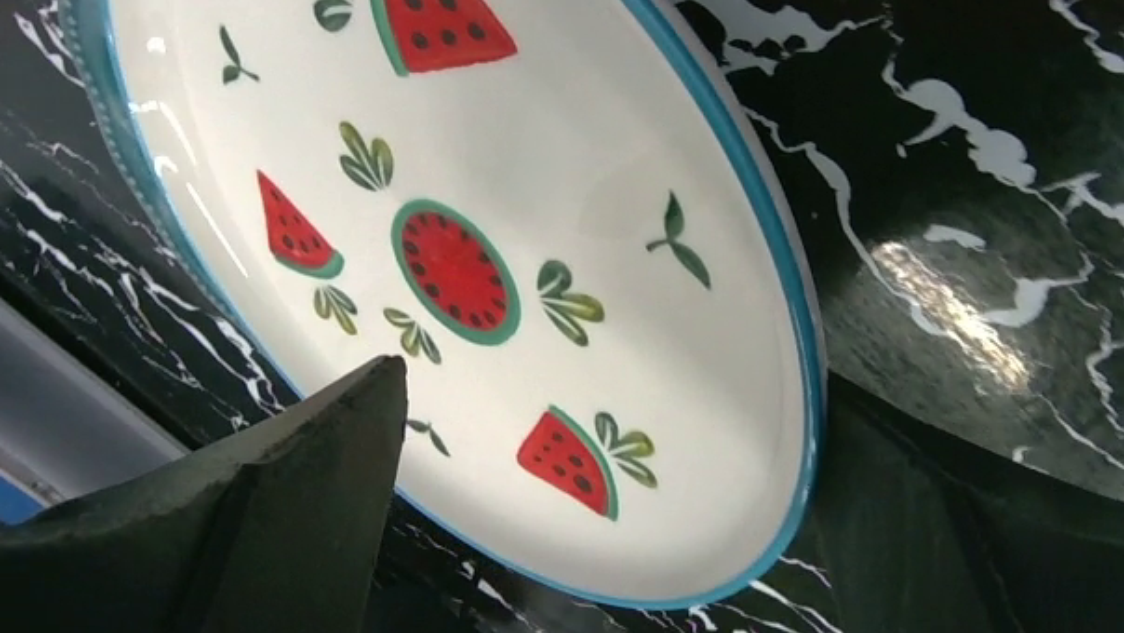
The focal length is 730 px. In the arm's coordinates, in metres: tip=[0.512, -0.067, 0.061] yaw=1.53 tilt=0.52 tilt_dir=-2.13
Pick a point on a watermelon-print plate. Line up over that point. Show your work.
Watermelon-print plate: pixel (415, 121)
Going straight down, the gripper lands at: (622, 339)
Gap right in the picture ~ -0.053 m
Gap up in the picture ~ 0.040 m
Picture right, in the arm's axes = (cos(yaw), sin(yaw)) = (cos(1.53), sin(1.53)) = (0.041, 0.999)
Picture up, in the arm's axes = (-sin(yaw), cos(yaw)) = (-0.999, 0.041)
Move = gap right * picture right + gap up * picture up = -0.053 * (0.041, 0.999) + 0.040 * (-0.999, 0.041) = (-0.042, -0.051) m
Goal = tip + move = (0.512, -0.067) + (-0.042, -0.051) = (0.470, -0.118) m
Distance to move = sqrt((-0.042)**2 + (-0.051)**2) = 0.066 m
Lined up before the move (within 0.02 m)? 0.066 >= 0.02, so no
